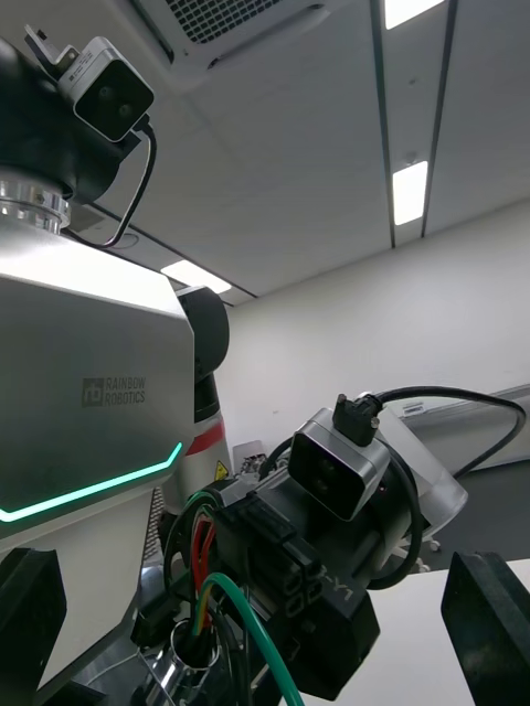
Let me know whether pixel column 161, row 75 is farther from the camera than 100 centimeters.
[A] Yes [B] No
A
